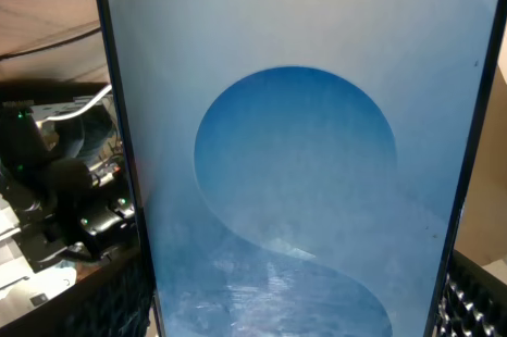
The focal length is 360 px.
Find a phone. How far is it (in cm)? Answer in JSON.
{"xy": [303, 54], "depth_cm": 6.9}
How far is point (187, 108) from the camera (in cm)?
7.3
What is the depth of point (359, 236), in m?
0.083
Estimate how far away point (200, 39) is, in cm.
6.9
